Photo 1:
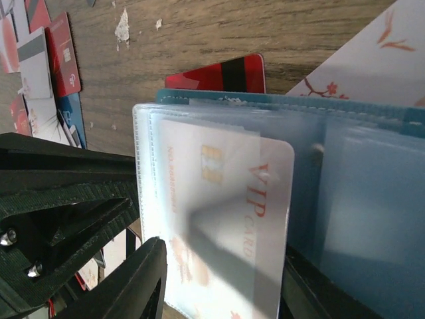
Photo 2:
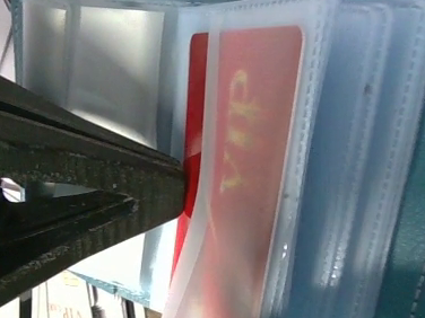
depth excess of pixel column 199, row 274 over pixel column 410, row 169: 2.4cm
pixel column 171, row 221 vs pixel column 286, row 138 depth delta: 4.7cm
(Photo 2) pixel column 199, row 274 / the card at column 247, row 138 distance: 3.8cm
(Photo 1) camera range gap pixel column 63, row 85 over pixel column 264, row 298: 12.6cm
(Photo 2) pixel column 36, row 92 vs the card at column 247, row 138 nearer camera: the card at column 247, row 138
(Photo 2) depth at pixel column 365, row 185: 8.8cm
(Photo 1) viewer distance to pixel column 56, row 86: 21.4cm
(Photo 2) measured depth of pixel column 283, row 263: 9.1cm
